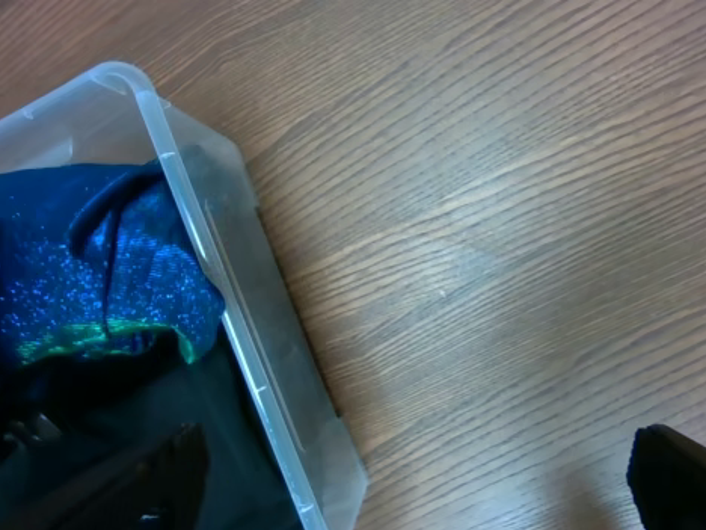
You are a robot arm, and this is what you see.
Say whether the container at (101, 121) is less than 21 centimeters from the pincer tips. Yes or no?
=> No.
